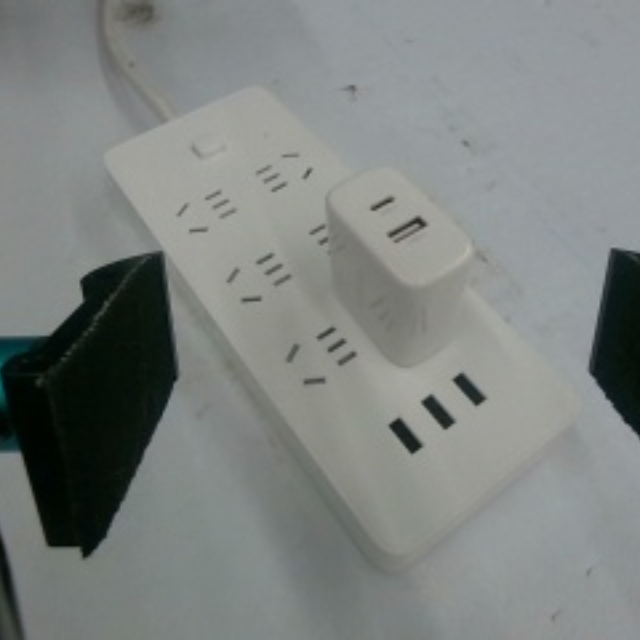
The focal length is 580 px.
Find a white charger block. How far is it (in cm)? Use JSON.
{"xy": [398, 244], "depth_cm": 16.7}
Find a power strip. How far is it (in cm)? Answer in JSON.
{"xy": [412, 438], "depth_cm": 18.6}
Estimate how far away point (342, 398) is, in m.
0.194
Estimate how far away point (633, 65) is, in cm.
33.6
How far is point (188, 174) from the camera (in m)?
0.251
